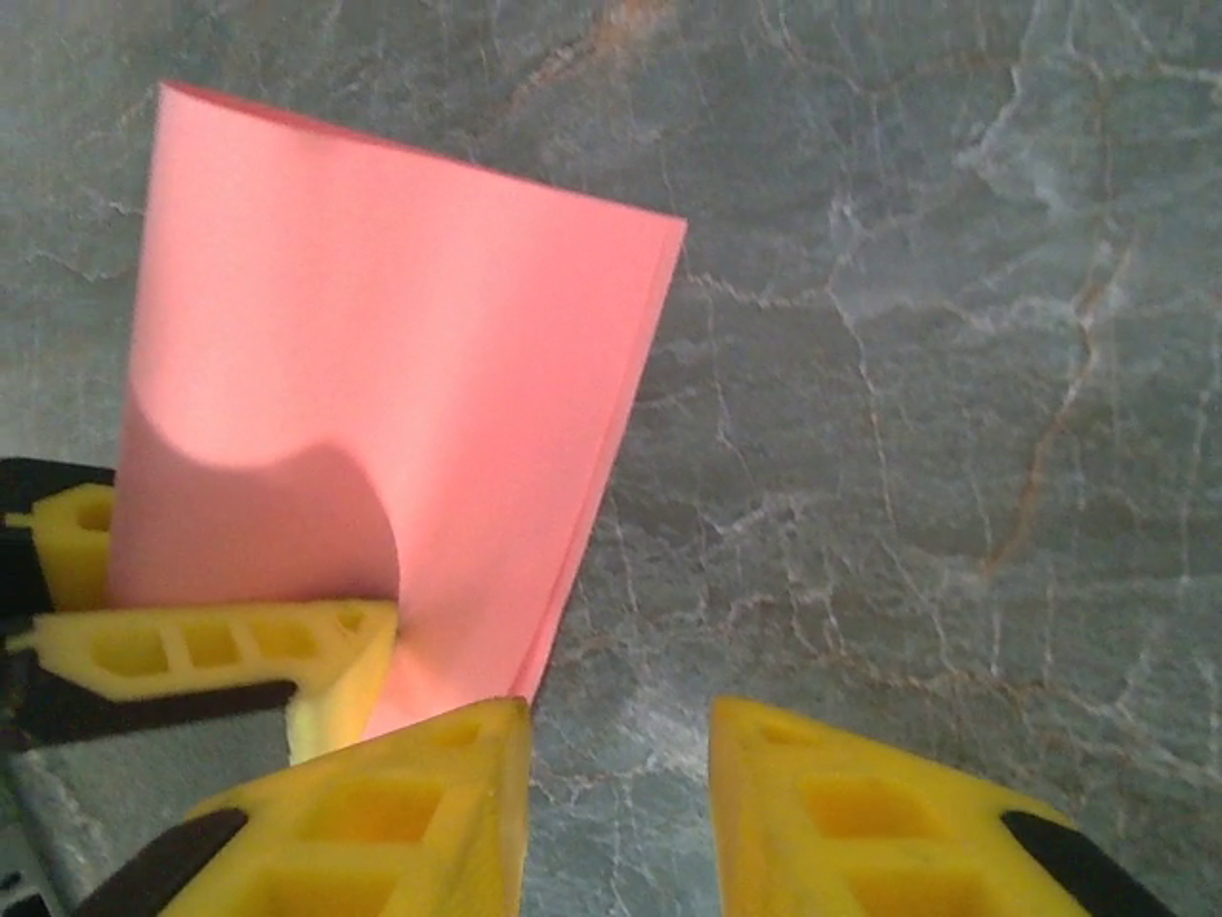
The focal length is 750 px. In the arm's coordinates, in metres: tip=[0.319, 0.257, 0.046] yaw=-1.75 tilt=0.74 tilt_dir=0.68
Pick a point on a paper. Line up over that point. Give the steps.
Paper: pixel (382, 325)
Going straight down, the gripper lands at: (723, 678)
Offset right in the image ≈ -0.049 m
Offset up in the image ≈ 0.056 m
Image right, in the arm's axes = (cos(yaw), sin(yaw)) = (cos(-1.75), sin(-1.75)) = (-0.178, -0.984)
Image up, in the arm's axes = (-sin(yaw), cos(yaw)) = (0.984, -0.178)
Move = offset right × image right + offset up × image up = -0.049 × (-0.178, -0.984) + 0.056 × (0.984, -0.178) = (0.064, 0.038) m
Goal = tip + move = (0.319, 0.257) + (0.064, 0.038) = (0.383, 0.295) m
Distance to move = √(0.064² + 0.038²) = 0.074 m
Lined up already (within 0.02 m)? 0.074 ≥ 0.02, so no
